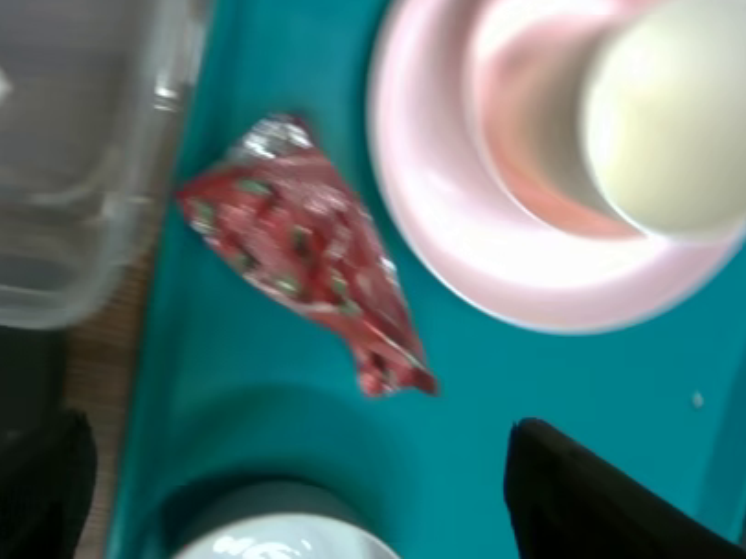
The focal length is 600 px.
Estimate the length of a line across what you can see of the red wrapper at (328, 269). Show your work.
True span ≈ 13.7 cm
Edge pixels: (229, 152), (434, 393)
Span in the image = sqrt((434 - 229)^2 + (393 - 152)^2) = 316 px
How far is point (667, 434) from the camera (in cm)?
30.1
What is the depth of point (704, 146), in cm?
18.2
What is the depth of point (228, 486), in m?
0.273
